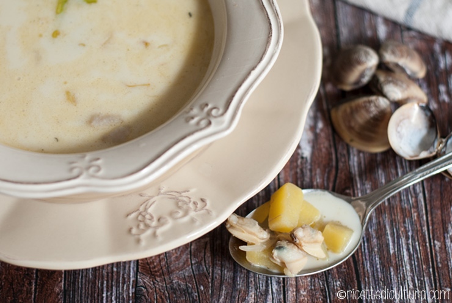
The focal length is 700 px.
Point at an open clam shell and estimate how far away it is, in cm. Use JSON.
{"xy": [363, 122], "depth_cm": 38.7}
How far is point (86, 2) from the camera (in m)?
0.35
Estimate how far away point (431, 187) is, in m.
0.38
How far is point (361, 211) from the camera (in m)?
0.36
